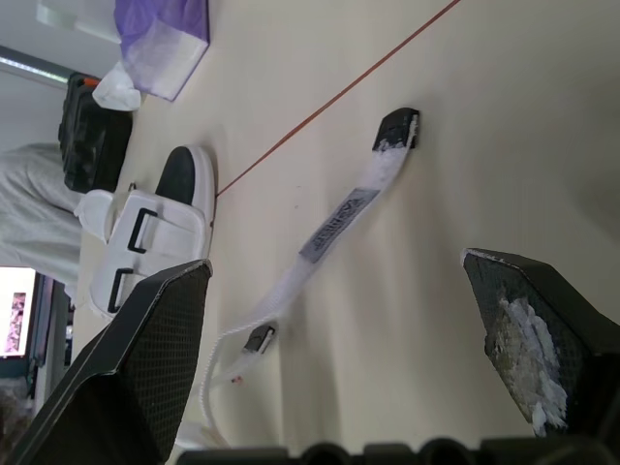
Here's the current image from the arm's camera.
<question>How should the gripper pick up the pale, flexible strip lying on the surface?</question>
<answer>It should close its fingers on opposite sides of the strip near its middle and lift slowly, as the strip may bend.</answer>
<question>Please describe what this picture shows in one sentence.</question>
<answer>Two black gripper fingers, one with a worn, whitish patch, are open above a pale surface holding a white strap with dark ends, a white case with dark latches, a purple and white package and a black case, with a red-brown line running across the surface.</answer>
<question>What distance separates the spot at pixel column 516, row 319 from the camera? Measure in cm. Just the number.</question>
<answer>7.6</answer>
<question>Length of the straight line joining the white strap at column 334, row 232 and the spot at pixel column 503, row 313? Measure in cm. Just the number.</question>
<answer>10.5</answer>
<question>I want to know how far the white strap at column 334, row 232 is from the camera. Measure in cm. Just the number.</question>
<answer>18.0</answer>
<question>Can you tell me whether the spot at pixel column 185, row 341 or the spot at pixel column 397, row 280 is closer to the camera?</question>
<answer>spot at pixel column 185, row 341</answer>
